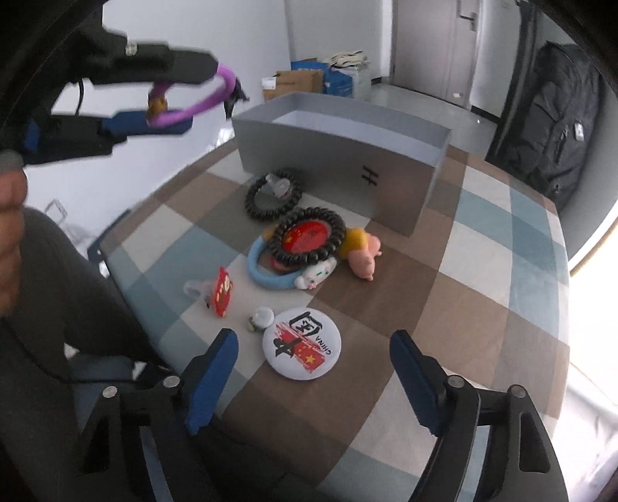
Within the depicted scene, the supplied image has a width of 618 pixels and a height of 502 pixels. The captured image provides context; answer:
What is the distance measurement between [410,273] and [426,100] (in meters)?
2.291

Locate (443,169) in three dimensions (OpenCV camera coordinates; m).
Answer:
(0.144, -0.111, 0.223)

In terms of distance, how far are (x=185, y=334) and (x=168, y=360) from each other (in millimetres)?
21

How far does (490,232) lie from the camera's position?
16.8 cm

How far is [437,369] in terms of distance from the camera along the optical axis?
7.3 cm

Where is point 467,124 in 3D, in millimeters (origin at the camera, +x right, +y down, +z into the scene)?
(1176, -1112, 1307)

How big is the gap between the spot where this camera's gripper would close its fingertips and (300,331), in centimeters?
1.1

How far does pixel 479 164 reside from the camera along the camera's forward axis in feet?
0.770

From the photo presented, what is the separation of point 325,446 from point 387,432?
0.032 m

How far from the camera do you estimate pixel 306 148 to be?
0.161 m

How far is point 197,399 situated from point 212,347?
0.029 metres

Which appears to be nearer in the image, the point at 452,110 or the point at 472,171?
the point at 472,171

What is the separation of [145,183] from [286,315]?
0.996 m

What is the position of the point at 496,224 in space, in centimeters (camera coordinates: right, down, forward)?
(17.0, -4.2, 17.4)

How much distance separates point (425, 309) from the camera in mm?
134

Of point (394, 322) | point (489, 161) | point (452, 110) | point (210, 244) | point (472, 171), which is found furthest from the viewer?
point (452, 110)

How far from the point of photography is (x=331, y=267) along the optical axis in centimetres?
14.2

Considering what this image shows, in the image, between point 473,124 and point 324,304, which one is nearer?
point 324,304

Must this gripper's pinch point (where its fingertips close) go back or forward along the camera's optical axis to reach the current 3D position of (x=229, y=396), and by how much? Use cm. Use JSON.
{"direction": "back", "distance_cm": 2.1}

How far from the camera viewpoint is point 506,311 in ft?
0.414

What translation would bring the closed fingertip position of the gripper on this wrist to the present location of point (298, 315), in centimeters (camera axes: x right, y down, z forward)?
(-1.0, -1.0, 0.2)

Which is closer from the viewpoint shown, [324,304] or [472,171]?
[324,304]

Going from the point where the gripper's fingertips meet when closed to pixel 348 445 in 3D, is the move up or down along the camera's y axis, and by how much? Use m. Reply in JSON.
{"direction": "down", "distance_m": 0.050}

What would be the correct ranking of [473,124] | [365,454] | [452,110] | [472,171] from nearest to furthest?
1. [365,454]
2. [472,171]
3. [473,124]
4. [452,110]

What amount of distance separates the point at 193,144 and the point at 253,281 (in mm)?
1019

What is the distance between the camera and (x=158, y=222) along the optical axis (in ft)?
0.623

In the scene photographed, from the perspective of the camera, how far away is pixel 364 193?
0.537 feet
